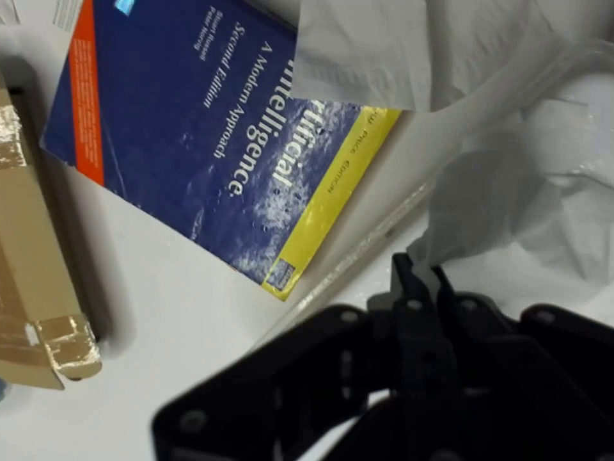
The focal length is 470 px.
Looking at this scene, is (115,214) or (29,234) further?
(115,214)

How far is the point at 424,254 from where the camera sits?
158 millimetres

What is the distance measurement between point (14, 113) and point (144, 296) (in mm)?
194

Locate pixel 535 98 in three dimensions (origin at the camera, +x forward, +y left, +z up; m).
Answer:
(0.221, -0.110, 0.064)

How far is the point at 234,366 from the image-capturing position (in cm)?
10.2

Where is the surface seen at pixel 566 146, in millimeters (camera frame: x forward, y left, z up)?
(219, -124, 40)

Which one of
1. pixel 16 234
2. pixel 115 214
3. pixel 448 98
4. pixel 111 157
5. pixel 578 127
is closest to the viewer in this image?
pixel 578 127

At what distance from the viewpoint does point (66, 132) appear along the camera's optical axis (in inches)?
14.96

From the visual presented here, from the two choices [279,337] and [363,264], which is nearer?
[279,337]

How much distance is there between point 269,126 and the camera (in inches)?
13.42

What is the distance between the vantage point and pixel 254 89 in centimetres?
33.5

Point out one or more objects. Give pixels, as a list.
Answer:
- tissue (543,218)

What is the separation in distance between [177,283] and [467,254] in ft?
1.143

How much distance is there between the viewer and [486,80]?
32.8 cm

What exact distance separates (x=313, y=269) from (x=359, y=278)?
134 mm

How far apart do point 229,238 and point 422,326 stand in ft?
0.900

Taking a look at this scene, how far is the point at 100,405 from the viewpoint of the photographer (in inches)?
21.17

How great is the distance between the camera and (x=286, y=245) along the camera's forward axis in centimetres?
36.5
